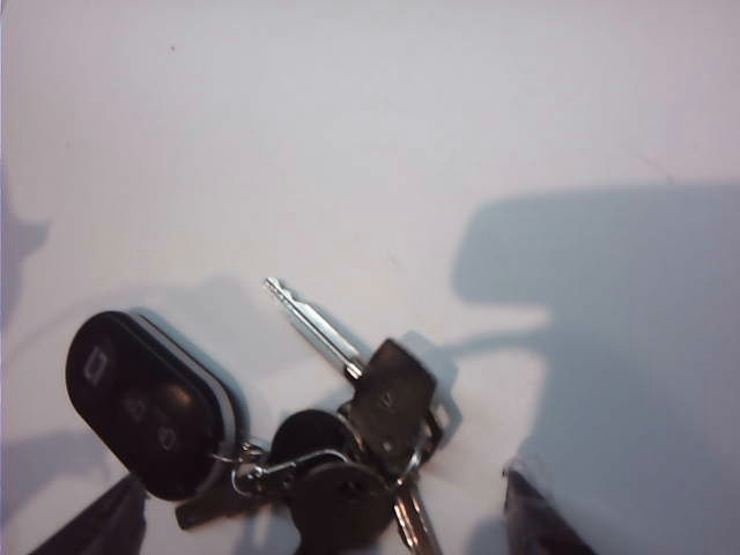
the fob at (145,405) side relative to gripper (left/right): Left
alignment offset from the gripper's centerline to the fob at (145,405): 5.7 cm to the left / 2.8 cm down
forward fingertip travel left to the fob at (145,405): 4.5 cm
